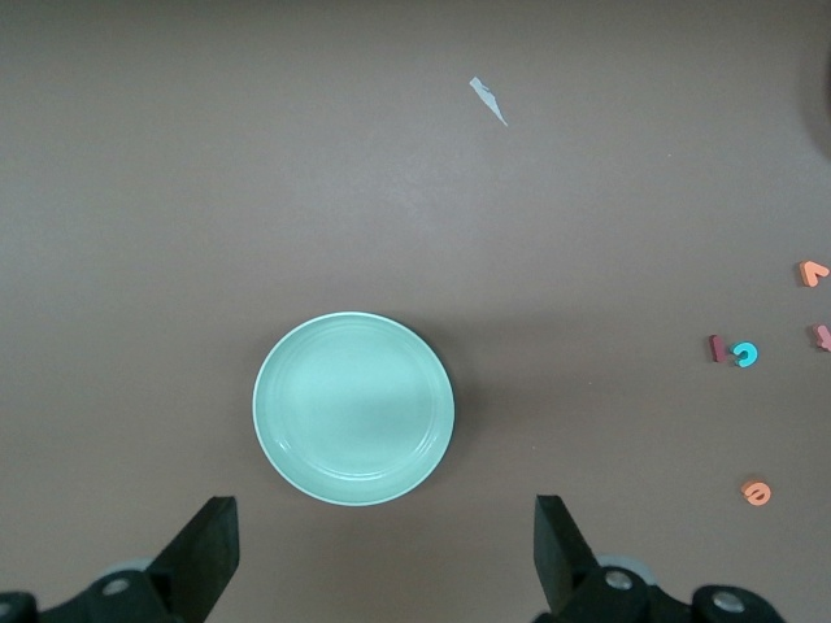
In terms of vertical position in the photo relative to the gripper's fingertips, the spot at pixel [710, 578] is further down.
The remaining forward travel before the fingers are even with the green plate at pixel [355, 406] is 34.3 cm.
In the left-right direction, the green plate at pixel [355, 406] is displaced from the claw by 5.6 cm left.
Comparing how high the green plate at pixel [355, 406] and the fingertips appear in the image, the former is higher.
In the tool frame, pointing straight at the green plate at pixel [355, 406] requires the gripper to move down.
